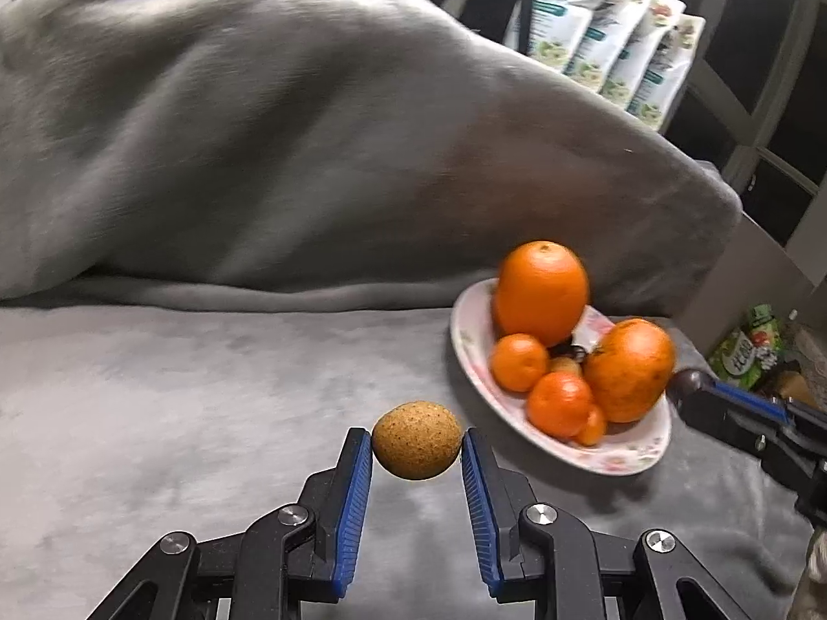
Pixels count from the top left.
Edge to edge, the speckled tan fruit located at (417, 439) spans 3 centimeters.
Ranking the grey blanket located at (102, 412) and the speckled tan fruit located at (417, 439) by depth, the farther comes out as the grey blanket.
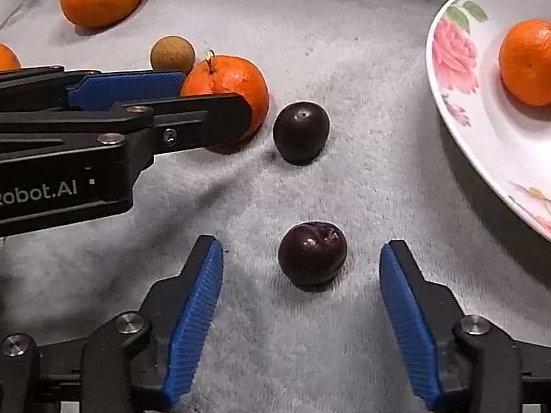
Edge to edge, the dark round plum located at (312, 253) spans 2 centimeters.
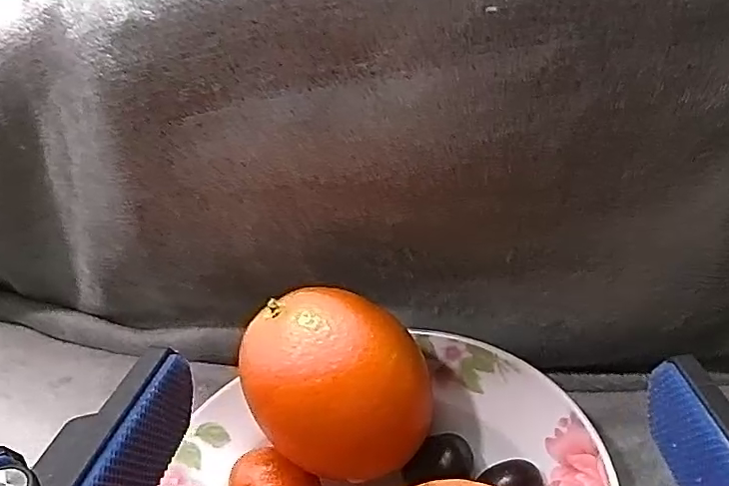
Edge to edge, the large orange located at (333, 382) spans 7 centimeters.
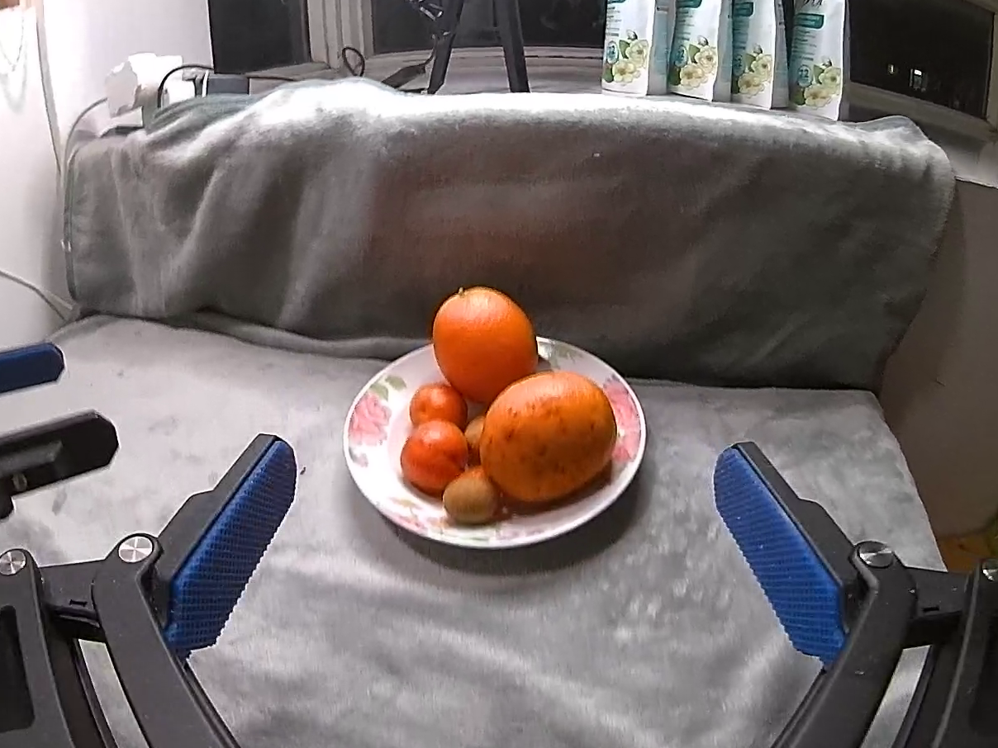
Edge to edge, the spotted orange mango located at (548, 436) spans 7 centimeters.
